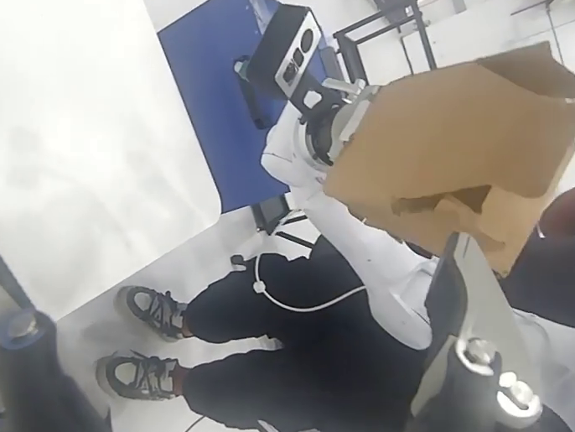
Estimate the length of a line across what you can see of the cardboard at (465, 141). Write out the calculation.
Physical size ≈ 9.3 cm
Opposite edges: (408, 240), (520, 49)
Size in pixels = √((520 − 408)² + (240 − 49)²) = 221 px
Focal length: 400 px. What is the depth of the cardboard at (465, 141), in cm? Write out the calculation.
Distance = focal length × physical size ÷ size in pixels = 400 × 9.3 ÷ 221 = 16.8 cm
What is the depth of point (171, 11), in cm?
209.5
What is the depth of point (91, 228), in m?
0.492
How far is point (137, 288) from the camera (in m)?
1.382
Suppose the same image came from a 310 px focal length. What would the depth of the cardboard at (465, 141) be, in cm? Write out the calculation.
Distance = focal length × physical size ÷ size in pixels = 310 × 9.3 ÷ 221 = 13.0 cm
